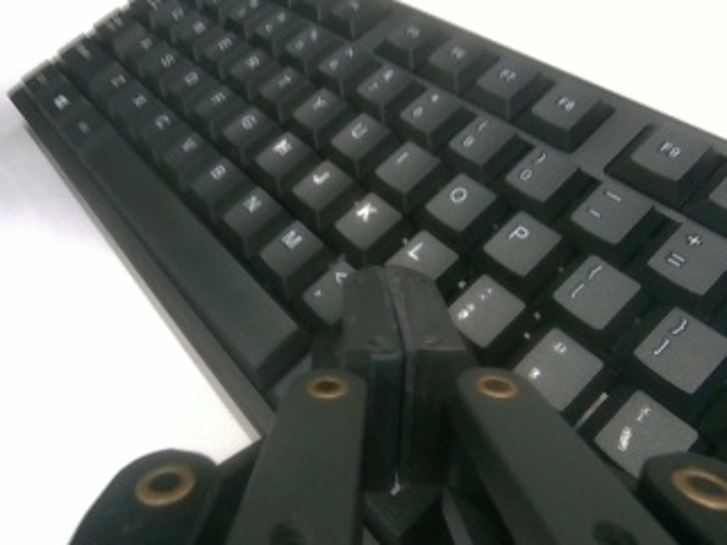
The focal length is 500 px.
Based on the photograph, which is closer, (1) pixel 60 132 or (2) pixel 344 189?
(2) pixel 344 189

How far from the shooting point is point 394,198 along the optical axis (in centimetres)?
13.3

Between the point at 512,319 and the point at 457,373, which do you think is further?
the point at 512,319

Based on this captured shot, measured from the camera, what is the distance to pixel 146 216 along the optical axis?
0.487 ft

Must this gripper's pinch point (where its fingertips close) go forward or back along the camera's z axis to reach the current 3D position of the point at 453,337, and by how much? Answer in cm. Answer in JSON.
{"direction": "back", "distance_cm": 3.6}

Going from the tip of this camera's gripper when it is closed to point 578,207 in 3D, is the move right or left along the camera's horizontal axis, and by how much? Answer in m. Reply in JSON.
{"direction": "right", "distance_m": 0.047}

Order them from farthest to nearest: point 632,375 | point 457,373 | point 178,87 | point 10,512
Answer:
1. point 178,87
2. point 10,512
3. point 632,375
4. point 457,373

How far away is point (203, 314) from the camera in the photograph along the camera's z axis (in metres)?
0.128

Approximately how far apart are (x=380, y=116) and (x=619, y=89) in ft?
0.262

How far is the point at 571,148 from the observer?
13.0 centimetres

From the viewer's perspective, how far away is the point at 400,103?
0.149 meters

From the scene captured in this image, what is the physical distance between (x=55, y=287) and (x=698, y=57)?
0.227m

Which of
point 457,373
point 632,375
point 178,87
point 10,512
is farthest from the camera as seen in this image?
point 178,87

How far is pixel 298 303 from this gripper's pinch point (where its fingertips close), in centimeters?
2.2

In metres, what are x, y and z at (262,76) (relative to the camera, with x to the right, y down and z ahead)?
(-0.035, -0.068, 0.168)

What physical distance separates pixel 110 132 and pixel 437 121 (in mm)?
116

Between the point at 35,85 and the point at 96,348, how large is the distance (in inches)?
4.95

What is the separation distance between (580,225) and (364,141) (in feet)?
0.203

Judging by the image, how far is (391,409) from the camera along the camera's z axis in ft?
0.248

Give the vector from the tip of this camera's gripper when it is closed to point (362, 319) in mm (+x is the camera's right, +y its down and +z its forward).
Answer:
(-4, 1, -32)

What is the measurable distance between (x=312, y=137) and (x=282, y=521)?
121 mm

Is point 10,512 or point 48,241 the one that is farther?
point 48,241

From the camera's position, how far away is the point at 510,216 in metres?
0.124

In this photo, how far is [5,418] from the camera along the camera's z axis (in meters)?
0.143

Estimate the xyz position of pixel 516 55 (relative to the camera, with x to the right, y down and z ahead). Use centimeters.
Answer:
(4.6, -6.5, 14.9)

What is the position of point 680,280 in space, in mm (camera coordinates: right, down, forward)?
(65, 2, 105)

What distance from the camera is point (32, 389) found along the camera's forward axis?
0.479ft
